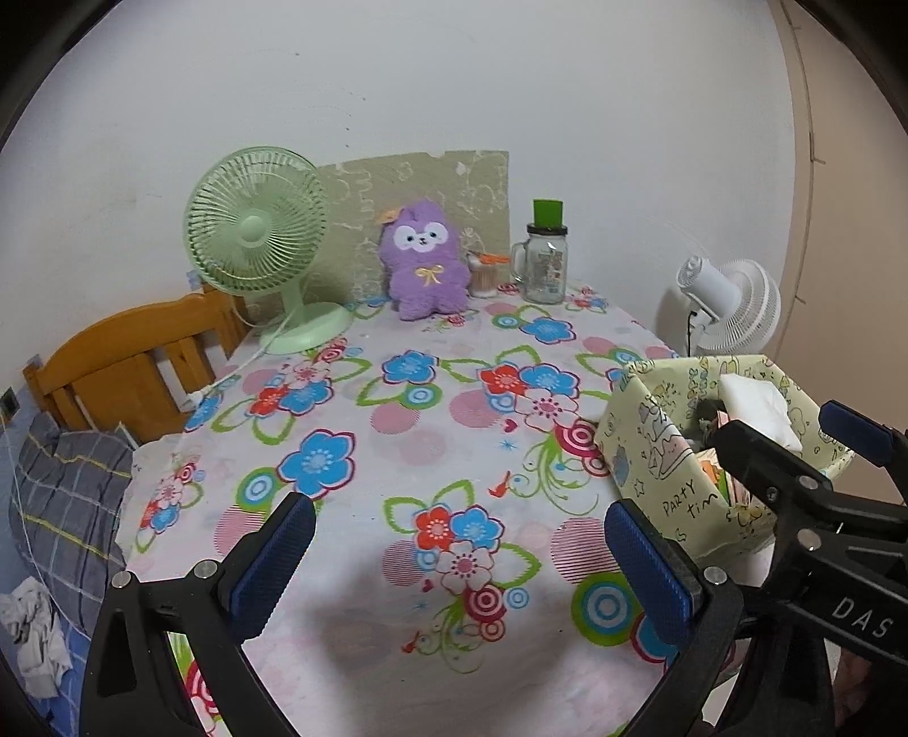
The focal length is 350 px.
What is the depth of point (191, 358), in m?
0.604
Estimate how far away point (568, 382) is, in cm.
40.0
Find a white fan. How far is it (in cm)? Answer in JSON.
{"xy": [732, 306], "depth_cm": 60.9}
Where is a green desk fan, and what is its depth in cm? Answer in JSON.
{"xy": [255, 238], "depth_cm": 35.8}
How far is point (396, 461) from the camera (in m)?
0.315
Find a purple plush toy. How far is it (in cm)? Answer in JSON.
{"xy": [422, 261], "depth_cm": 53.5}
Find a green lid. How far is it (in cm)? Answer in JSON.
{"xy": [547, 215], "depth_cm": 51.2}
